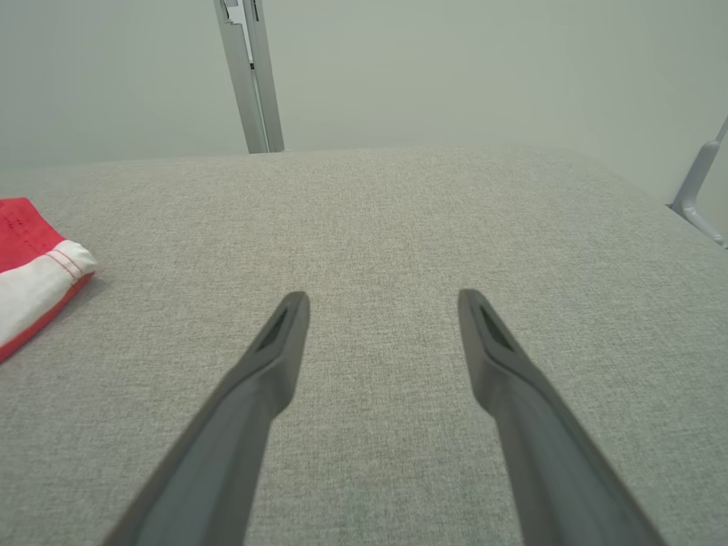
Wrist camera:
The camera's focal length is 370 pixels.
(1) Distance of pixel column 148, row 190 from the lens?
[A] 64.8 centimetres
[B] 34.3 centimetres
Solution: B
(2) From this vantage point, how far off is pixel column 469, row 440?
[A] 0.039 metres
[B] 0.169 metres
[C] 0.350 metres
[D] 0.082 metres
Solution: B
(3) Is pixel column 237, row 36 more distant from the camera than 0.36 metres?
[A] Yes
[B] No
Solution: A
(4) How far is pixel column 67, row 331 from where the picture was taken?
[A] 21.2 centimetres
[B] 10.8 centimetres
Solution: A
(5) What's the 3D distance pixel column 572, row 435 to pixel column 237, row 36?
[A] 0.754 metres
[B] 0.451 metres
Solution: A
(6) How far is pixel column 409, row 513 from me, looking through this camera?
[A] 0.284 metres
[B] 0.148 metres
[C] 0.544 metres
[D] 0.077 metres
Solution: B
